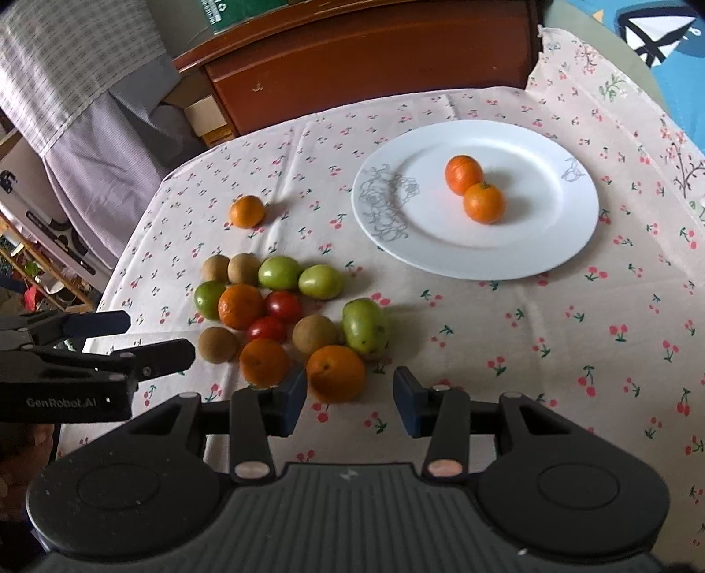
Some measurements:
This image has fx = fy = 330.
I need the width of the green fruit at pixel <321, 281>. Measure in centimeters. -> Close to 3.1 cm.
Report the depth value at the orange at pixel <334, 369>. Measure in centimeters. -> About 16.8 cm from the camera.
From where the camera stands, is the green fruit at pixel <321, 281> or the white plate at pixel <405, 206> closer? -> The green fruit is nearer.
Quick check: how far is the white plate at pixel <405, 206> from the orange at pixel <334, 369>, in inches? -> I'd say 5.9 in.
